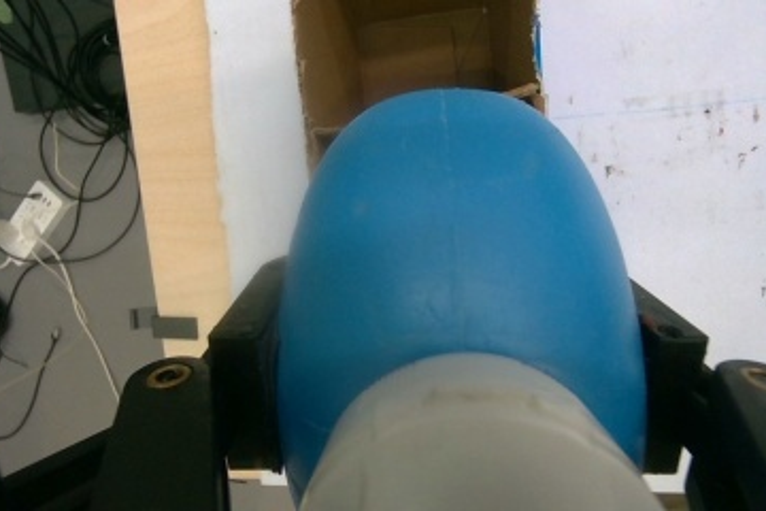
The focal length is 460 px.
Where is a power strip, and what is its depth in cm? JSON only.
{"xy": [18, 224], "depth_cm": 114.7}
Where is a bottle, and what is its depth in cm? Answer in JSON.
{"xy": [454, 267], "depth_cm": 7.2}
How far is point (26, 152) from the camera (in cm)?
111.9
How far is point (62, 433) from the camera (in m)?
1.236
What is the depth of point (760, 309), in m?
0.339
